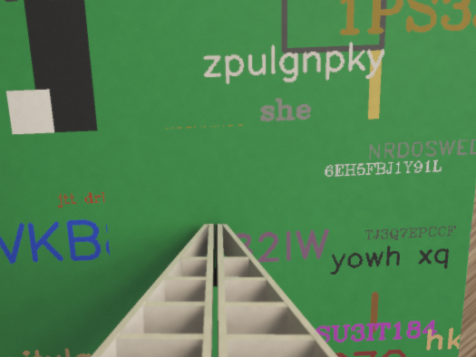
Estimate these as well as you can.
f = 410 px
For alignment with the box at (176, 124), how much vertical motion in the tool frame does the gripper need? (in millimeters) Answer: 40 millimeters up
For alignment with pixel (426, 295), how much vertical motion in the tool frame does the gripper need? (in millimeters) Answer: 26 millimeters down
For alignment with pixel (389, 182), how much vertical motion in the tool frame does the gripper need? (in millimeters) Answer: 19 millimeters up
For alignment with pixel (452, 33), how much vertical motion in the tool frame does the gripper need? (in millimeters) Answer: 71 millimeters up
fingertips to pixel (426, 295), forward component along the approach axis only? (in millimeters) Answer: 6 millimeters
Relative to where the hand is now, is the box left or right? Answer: Left
